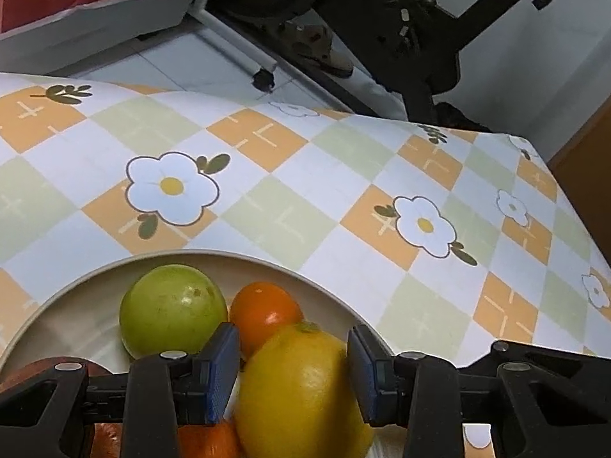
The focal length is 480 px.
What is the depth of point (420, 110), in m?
1.15
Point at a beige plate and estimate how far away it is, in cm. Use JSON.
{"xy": [79, 325], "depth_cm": 18.7}
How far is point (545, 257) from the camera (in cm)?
37.9
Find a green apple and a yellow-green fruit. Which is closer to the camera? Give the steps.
Green apple: pixel (174, 307), depth ~ 17.9 cm
Yellow-green fruit: pixel (295, 414), depth ~ 14.2 cm
Depths: 14.2 < 17.9
Closer to the camera: yellow-green fruit
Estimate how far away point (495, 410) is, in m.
0.09
